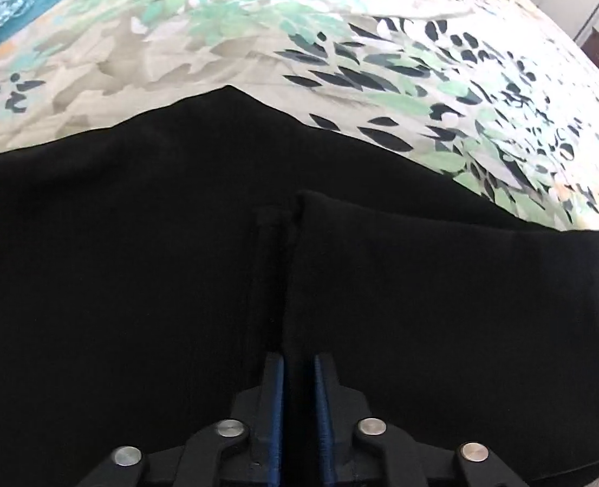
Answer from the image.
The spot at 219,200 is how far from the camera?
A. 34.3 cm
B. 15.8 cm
B
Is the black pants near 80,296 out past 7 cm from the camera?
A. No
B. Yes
B
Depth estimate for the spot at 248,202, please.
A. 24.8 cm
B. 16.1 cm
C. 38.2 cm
B
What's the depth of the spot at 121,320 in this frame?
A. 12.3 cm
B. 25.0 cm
A
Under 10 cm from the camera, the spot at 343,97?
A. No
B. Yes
A
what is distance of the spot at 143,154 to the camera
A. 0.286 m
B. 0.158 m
B
